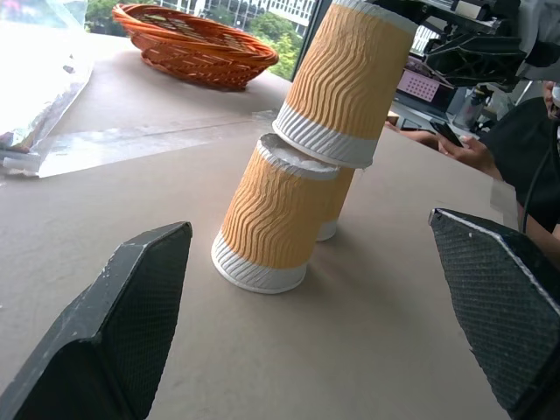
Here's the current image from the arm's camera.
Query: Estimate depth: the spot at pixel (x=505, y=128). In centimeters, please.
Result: 92.5 cm
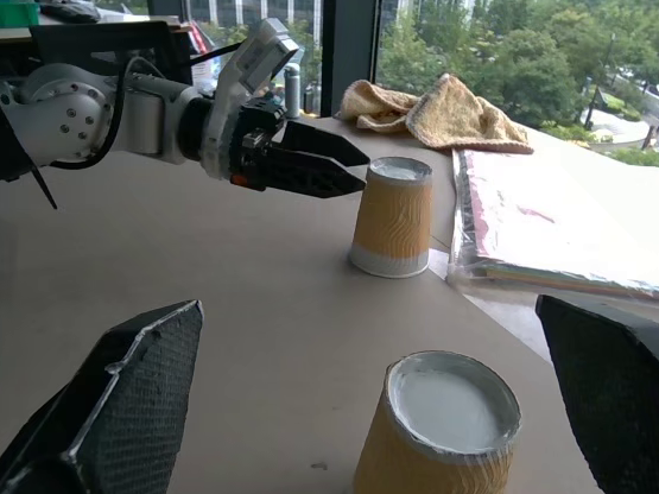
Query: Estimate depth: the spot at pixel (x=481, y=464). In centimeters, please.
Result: 15.8 cm
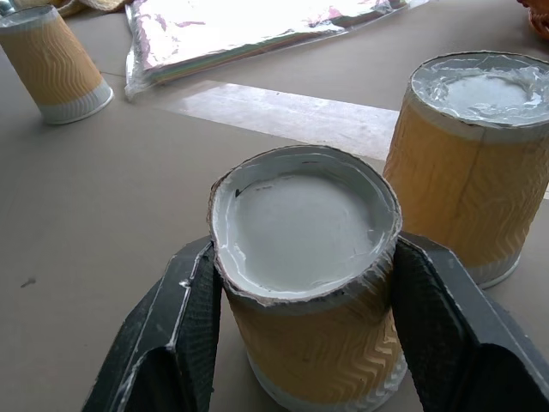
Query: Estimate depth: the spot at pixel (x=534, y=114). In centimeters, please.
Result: 10.2 cm
